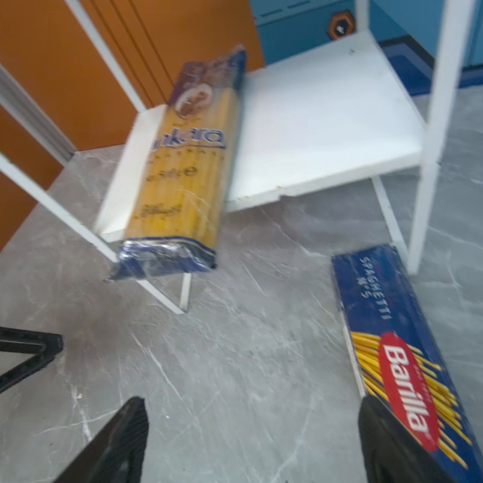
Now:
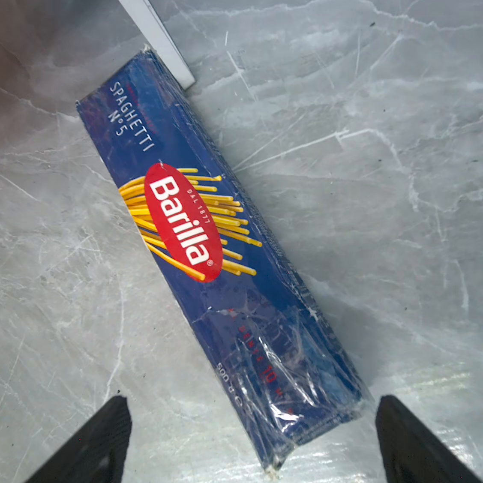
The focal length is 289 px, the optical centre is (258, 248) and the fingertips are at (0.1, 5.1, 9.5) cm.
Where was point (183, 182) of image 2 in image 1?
[411, 358]
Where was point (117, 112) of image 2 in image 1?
[364, 279]
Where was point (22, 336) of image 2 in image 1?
[221, 387]
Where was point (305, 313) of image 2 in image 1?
out of view
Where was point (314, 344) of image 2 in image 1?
out of view
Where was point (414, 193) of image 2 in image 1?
out of view
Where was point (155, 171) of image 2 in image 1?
[389, 338]
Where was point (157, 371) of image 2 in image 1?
out of view
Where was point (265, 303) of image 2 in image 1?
out of view
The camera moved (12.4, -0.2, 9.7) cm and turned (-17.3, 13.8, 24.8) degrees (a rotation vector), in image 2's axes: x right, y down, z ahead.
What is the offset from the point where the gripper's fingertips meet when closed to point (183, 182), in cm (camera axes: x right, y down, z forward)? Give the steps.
Match in image 1: (411, 358)
Lens distortion: small
With the camera's turn undone = (411, 358) rotated by (17.3, -13.8, -24.8) degrees = (338, 212)
Shift in x = 338 - 183 = 155 px
Pixels from centre = 338 - 258 = 80 px
Depth = (focal length · move right - pixels from centre · move ahead) / shift = (289 · 12.4 - 80 · 9.7) / 155 = (3583.6 - 776) / 155 = 2807.6 / 155 = 18.1 cm
Right of the camera ≈ -4.7 cm
Down from the camera ≈ -3.8 cm
From the fingertips = (right, down, depth) - fingertips = (-4.7, -3.8, 18.1) - (0.1, 5.1, 9.5) = (-4.8, -8.9, 8.6) cm
Between the fingers? no
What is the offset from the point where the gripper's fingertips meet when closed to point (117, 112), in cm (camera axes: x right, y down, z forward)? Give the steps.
Match in image 1: (364, 279)
Lens distortion: small
With the camera's turn undone = (364, 279) rotated by (17.3, -13.8, -24.8) degrees = (278, 162)
Shift in x = 278 - 117 = 161 px
Pixels from centre = 278 - 258 = 20 px
Depth = (focal length · move right - pixels from centre · move ahead) / shift = (289 · 12.4 - 20 · 9.7) / 161 = (3583.6 - 194) / 161 = 3389.6 / 161 = 21.1 cm
Right of the camera ≈ -10.3 cm
Down from the camera ≈ -9.3 cm
From the fingertips = (right, down, depth) - fingertips = (-10.3, -9.3, 21.1) - (0.1, 5.1, 9.5) = (-10.4, -14.4, 11.6) cm
Between the fingers? no
